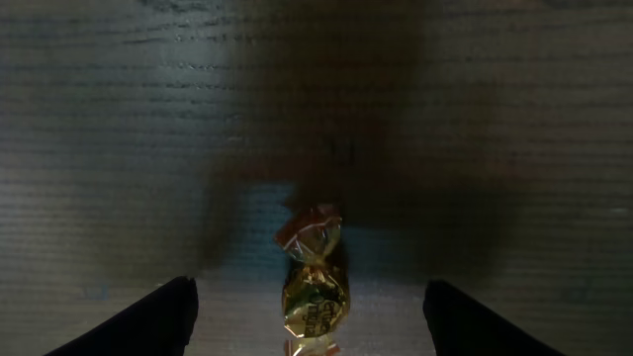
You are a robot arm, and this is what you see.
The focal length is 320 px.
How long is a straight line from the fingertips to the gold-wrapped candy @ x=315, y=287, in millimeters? The gap is 11 mm.
